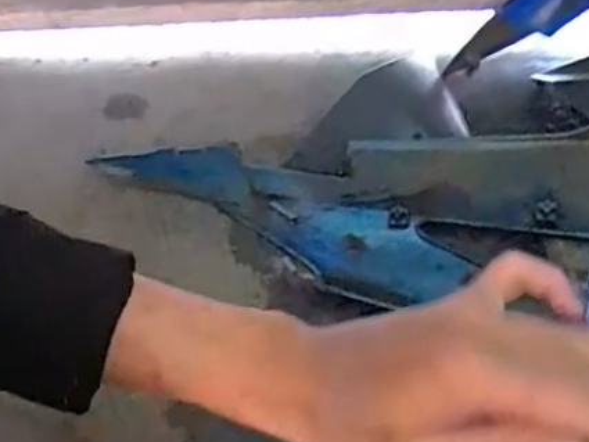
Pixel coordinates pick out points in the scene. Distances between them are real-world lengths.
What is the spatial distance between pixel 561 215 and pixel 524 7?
8.34 inches

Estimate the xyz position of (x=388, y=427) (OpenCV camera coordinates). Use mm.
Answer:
(36, 79, 299)

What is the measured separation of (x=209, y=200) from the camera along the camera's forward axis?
744 millimetres

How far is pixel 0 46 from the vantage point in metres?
0.80

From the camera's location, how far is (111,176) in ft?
2.45

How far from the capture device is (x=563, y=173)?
0.72 m

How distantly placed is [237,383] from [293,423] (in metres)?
0.03

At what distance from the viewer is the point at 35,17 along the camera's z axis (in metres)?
0.73

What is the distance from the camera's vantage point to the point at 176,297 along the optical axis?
0.35m

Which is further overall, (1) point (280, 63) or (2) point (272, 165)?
(1) point (280, 63)

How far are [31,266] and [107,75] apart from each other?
0.50m

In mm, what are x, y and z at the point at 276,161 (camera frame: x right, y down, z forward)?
(-18, -58, 763)

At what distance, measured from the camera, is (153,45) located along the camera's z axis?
82.3 cm

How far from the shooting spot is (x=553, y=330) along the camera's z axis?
32.5cm

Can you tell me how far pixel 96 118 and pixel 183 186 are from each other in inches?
5.10

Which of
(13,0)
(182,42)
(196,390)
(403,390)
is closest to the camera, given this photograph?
(403,390)

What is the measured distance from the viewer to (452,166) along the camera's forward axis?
73.7 centimetres

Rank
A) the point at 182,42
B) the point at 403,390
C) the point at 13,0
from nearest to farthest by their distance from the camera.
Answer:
the point at 403,390
the point at 13,0
the point at 182,42

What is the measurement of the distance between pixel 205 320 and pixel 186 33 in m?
0.53

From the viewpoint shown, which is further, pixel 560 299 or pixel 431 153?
pixel 431 153

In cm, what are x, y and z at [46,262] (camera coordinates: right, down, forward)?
(-11.7, 2.0, 36.7)

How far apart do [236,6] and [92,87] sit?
17.9 centimetres

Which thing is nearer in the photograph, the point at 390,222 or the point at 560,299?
the point at 560,299
